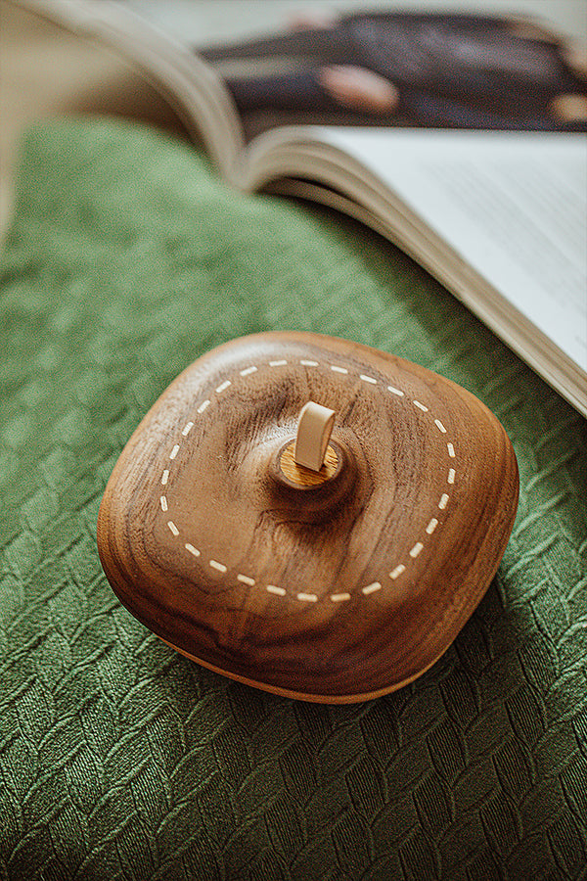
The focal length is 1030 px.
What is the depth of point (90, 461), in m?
0.383
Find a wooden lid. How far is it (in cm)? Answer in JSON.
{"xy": [318, 538], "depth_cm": 29.1}
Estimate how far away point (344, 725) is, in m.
0.313
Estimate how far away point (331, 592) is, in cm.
28.3
